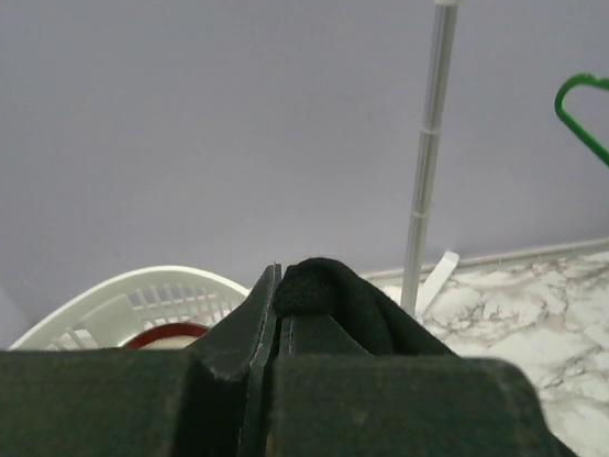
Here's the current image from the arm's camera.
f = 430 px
please estimate depth for the spot at (x=584, y=233)
=> Measured from the camera, the spot at (x=584, y=233) is 32.9 inches away.
The spot at (x=187, y=329) nearer to the lens than the spot at (x=196, y=33)? Return a boolean.
=> False
What depth does the camera see the spot at (x=321, y=319) at?
=> From the lens, the spot at (x=321, y=319) is about 3.8 inches away.
Given 0.6 inches, is the spot at (x=74, y=427) nearer the camera than that? Return a boolean.
=> False
Estimate the real-world distance between the spot at (x=280, y=86) and the spot at (x=187, y=329).
=> From the spot at (x=280, y=86) to the spot at (x=187, y=329) it is 14.7 inches.
